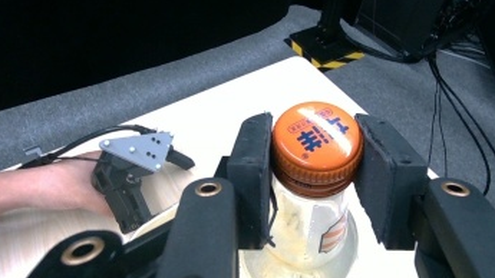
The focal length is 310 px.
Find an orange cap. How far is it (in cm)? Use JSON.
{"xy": [317, 142], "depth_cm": 8.8}
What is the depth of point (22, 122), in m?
1.168
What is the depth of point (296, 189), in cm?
9.0
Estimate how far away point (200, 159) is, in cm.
50.5
